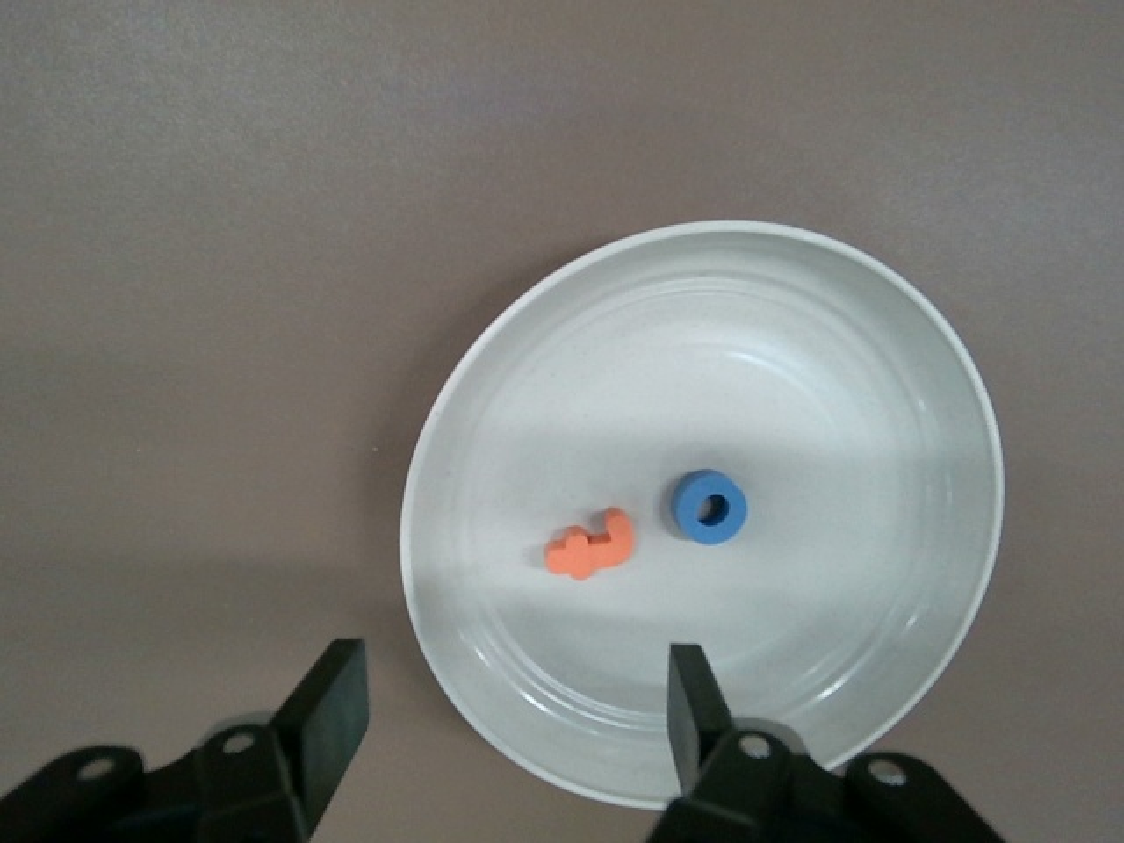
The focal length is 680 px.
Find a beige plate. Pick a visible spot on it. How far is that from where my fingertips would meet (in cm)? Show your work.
Where the fingertips would meet: at (521, 671), depth ≈ 16.4 cm
Beige plate: at (843, 369), depth ≈ 22.7 cm
Forward = object depth - fingertip depth = 22.7 - 16.4 = 6.3 cm
Right of the fingertips ≈ 10.4 cm
Down from the fingertips ≈ -7.8 cm
Total distance = sqrt(forward^2 + right^2 + down^2) = sqrt(6.3^2 + 10.4^2 + (-7.8)^2) = 14.4 cm
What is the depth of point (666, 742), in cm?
24.8
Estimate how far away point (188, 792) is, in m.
0.106
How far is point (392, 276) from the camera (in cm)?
21.6
